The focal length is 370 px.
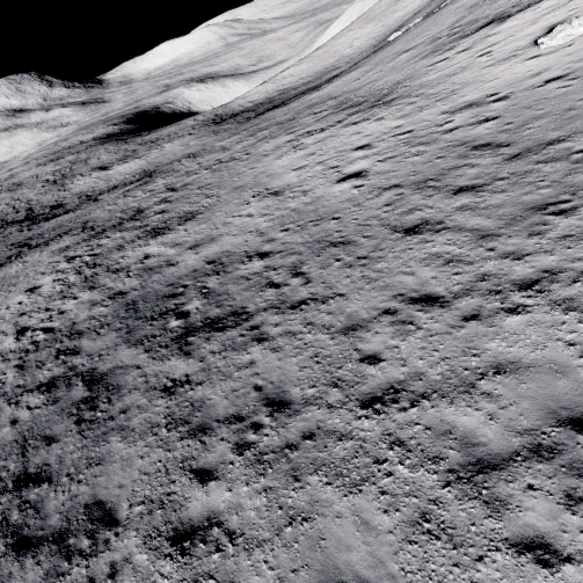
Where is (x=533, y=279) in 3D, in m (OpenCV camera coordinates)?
(5.18, -0.26, 7.53)

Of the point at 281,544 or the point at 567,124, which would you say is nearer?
the point at 281,544

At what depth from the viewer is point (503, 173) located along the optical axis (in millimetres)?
10681

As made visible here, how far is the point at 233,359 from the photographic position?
10.3 m

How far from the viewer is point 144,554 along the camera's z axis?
723 centimetres

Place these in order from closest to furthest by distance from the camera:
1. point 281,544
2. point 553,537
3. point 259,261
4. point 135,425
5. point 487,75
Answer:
point 553,537
point 281,544
point 135,425
point 259,261
point 487,75

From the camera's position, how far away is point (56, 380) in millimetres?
13568

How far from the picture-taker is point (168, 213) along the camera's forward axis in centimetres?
2448

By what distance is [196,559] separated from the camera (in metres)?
6.71

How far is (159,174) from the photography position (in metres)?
38.1

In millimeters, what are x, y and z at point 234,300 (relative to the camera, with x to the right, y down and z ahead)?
(-1843, 255, 12604)

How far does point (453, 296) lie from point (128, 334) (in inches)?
443

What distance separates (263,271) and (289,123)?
2185 cm

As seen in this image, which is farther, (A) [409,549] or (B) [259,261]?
(B) [259,261]

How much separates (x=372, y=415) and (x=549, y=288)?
4.44 m

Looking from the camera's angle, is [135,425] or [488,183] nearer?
[135,425]

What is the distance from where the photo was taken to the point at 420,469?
19.8ft

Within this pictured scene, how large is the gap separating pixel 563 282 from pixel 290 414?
246 inches

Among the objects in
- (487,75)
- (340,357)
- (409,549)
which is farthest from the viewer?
(487,75)

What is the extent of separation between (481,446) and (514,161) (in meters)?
9.12

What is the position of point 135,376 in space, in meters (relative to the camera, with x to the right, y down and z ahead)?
(-4.64, 2.48, 11.75)

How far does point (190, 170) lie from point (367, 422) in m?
30.7

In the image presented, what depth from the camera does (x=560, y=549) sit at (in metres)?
4.57
